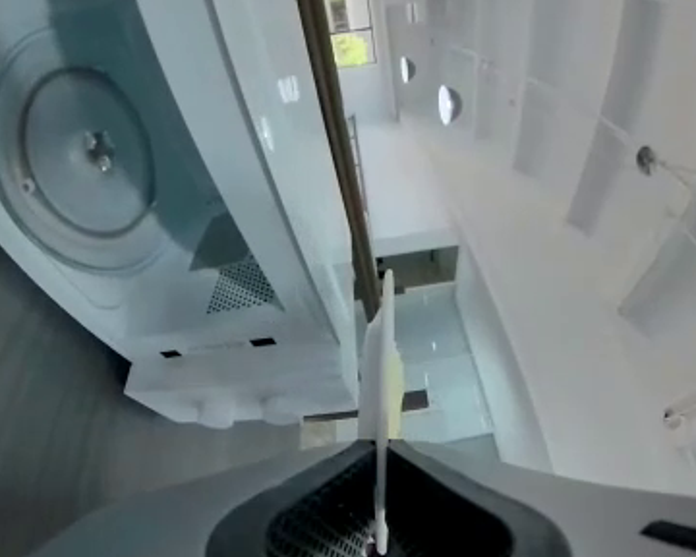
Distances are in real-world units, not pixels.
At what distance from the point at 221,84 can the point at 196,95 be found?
0.043 feet

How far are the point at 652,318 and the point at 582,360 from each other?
846mm

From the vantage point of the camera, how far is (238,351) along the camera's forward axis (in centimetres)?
26.3

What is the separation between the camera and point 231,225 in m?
0.345

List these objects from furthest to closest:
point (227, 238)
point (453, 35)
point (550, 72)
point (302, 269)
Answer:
point (453, 35) > point (550, 72) > point (227, 238) > point (302, 269)

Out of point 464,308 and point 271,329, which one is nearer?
point 271,329

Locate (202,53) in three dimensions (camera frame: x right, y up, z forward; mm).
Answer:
(-62, 93, 101)

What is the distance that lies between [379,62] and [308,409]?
7.681m

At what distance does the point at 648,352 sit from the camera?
1997 millimetres

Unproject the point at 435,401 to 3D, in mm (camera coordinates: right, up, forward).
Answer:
(1340, -1904, 4170)

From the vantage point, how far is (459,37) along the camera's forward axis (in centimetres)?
443.8

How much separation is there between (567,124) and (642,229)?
5.284 feet

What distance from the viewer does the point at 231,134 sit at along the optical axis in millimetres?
127

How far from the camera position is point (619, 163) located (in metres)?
2.206

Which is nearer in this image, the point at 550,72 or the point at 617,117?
the point at 617,117

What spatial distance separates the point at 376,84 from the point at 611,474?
8.020 metres

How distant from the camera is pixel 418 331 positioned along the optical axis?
501.5 centimetres

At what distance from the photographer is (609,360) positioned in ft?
7.064

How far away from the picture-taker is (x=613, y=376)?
6.741ft

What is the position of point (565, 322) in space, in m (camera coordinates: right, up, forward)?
(2.265, -0.435, 2.564)

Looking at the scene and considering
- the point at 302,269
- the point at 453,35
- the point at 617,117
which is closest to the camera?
the point at 302,269

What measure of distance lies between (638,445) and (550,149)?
143.23 inches

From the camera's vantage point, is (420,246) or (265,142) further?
(420,246)
